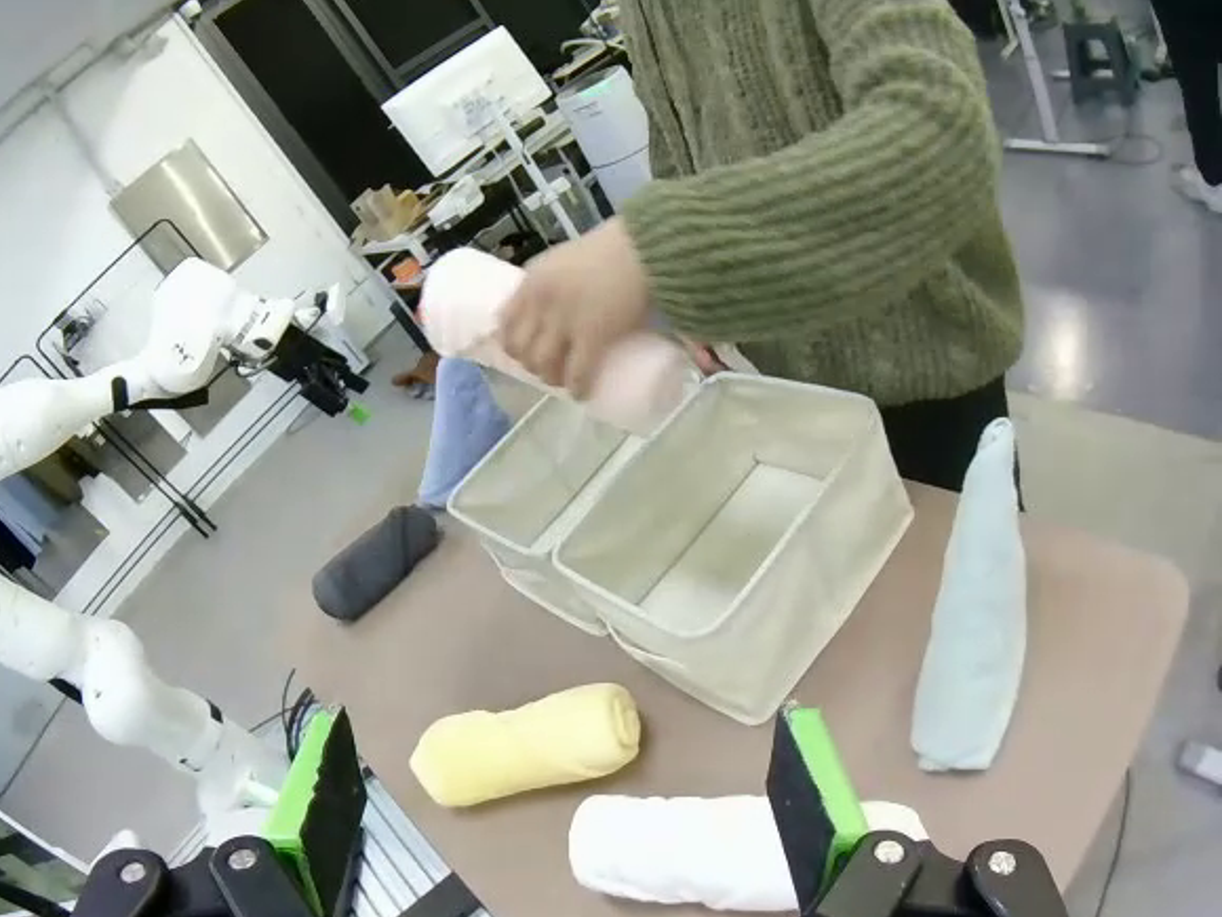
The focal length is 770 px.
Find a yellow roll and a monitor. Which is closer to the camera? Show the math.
Yellow roll: at (578, 734), depth ≈ 66.6 cm
Monitor: at (494, 68), depth ≈ 322.4 cm
Compare the depths: 66.6 < 322.4
Closer to the camera: yellow roll
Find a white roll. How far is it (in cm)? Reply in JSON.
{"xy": [708, 850], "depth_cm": 52.3}
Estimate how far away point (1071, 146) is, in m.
2.353
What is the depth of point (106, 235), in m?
3.570
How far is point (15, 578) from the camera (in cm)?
348.2
